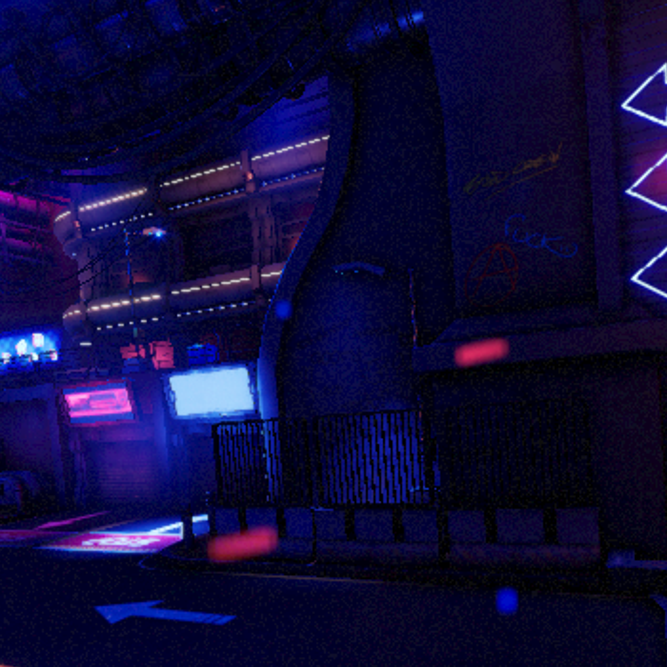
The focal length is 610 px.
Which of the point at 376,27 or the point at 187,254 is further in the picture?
the point at 187,254

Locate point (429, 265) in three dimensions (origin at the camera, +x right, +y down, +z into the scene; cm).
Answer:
(242, -155, 1527)

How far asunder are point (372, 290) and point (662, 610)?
33.9ft

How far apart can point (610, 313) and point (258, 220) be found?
19.4 metres

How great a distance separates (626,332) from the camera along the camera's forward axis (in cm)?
962

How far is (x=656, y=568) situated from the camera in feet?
26.7

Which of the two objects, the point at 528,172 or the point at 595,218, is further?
the point at 528,172

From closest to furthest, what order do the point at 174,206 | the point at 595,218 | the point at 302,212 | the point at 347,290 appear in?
1. the point at 595,218
2. the point at 347,290
3. the point at 302,212
4. the point at 174,206

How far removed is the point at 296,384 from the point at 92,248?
1908cm

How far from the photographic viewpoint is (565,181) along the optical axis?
1101 centimetres

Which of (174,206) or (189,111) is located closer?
(189,111)

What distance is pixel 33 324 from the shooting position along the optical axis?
150 ft

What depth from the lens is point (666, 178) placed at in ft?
33.4

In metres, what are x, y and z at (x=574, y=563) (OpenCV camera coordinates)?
(3.93, 3.73, 9.16)

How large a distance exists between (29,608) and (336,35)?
1228 cm

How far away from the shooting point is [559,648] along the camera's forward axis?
6714 mm

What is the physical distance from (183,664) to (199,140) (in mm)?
25904

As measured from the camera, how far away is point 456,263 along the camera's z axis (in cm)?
1185

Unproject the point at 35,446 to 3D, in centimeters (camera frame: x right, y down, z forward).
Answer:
(-1177, 469, 2484)

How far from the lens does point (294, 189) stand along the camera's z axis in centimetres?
2673

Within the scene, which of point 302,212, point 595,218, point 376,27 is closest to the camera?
point 595,218

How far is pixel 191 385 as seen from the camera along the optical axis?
20477mm

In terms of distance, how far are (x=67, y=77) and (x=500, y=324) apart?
1096cm
